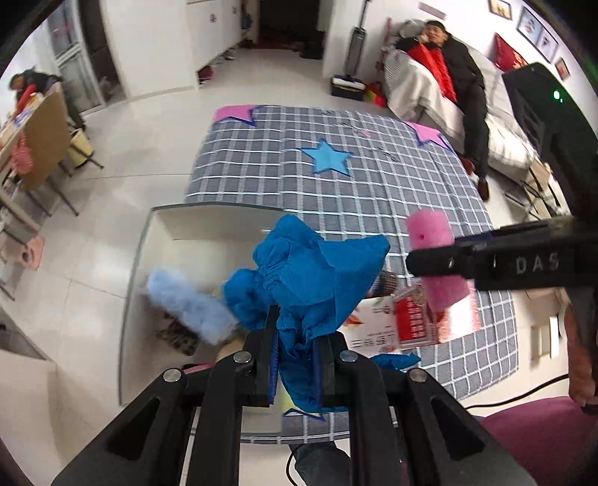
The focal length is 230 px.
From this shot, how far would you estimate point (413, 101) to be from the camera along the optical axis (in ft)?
3.307

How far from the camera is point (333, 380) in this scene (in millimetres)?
70

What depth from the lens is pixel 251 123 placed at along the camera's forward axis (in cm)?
52.4

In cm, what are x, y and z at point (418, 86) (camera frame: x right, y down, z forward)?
(73.5, -98.6, 92.3)

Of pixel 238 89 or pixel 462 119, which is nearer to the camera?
pixel 462 119

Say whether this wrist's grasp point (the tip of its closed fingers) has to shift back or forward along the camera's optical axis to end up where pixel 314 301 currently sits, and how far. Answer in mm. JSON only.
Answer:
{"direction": "back", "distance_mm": 39}

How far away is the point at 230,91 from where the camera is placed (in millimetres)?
1635

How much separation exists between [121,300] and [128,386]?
89.2 centimetres

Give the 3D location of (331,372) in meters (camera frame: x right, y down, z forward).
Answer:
(0.013, 0.041, 0.073)

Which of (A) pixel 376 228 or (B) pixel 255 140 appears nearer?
(A) pixel 376 228

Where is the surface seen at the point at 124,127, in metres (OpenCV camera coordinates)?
(-1.524, -1.150, 1.403)

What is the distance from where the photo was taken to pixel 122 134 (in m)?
1.358

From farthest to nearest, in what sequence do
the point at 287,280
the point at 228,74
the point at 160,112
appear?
the point at 228,74 > the point at 160,112 > the point at 287,280

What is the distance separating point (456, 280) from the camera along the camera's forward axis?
123mm

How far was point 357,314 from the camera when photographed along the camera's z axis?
0.924 ft

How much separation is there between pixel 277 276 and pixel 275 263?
14 millimetres

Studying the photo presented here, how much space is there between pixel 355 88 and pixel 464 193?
5.509 feet

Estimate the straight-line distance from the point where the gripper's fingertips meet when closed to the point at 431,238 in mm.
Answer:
104

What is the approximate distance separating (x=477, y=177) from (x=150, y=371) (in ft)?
6.885

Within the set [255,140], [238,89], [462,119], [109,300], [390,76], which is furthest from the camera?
[238,89]

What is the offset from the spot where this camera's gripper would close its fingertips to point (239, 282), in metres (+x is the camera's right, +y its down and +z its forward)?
(-0.066, -0.001, 0.148)

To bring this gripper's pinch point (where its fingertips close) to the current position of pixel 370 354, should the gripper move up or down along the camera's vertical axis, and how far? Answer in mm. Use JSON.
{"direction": "down", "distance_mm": 92}

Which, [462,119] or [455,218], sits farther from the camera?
[462,119]

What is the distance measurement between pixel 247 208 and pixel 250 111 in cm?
42.4

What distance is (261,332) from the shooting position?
3.78 inches

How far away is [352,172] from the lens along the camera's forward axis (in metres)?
0.477

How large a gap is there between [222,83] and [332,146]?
201.5 cm
